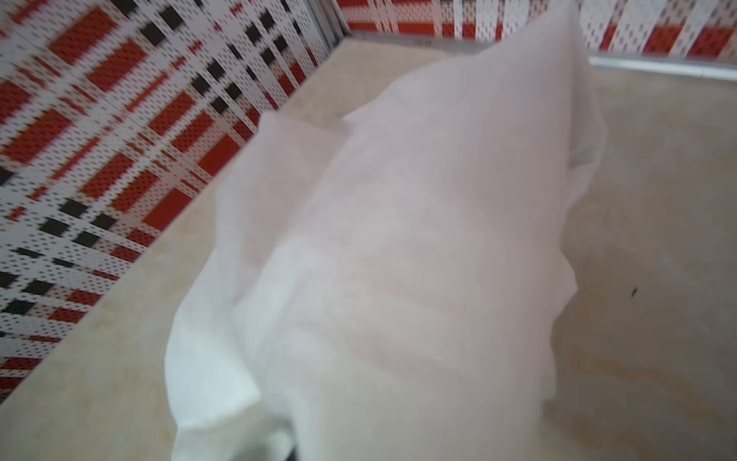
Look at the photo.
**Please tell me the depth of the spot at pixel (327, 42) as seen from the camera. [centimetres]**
48 cm.

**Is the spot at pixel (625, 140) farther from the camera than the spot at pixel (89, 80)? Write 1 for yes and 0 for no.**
0

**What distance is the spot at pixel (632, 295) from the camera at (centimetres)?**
15 cm.

